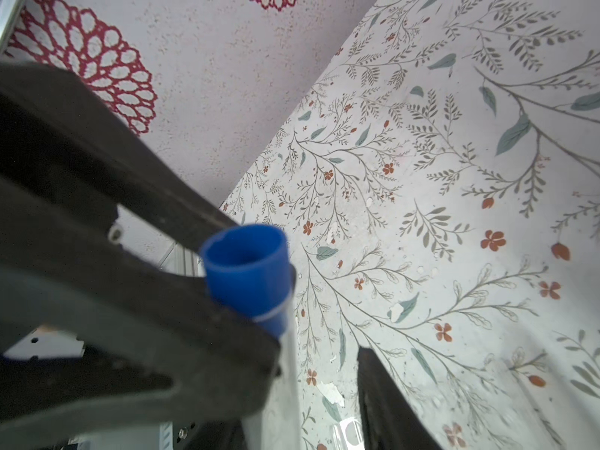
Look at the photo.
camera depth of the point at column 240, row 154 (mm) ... 577
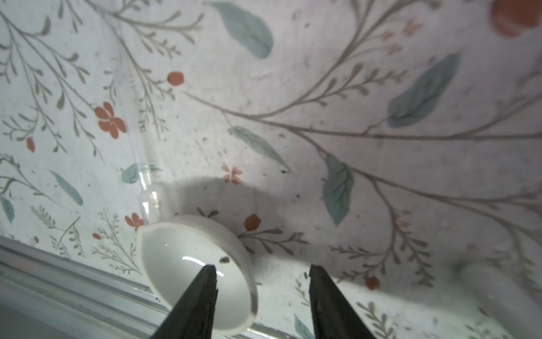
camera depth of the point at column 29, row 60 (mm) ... 100
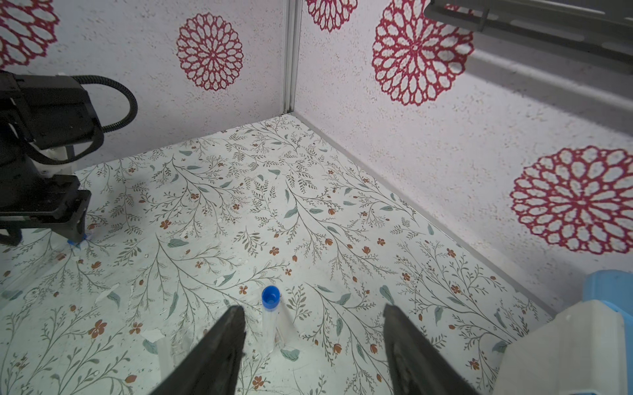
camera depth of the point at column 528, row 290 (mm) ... 439
